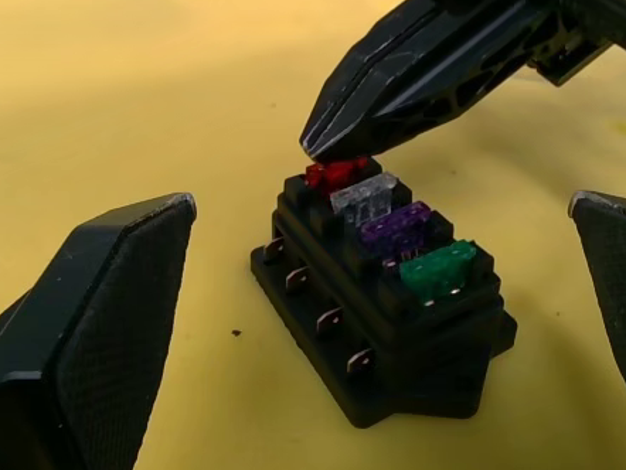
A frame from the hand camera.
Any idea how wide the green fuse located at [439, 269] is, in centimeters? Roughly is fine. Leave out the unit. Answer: 1
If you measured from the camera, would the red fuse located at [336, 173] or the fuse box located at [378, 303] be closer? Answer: fuse box
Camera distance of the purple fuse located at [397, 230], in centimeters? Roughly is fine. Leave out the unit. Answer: 14
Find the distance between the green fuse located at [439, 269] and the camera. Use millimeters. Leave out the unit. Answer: 133
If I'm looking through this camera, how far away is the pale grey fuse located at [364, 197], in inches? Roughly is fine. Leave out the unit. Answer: 6
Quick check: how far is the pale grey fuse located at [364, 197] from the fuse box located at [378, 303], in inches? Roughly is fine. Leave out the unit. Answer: 1
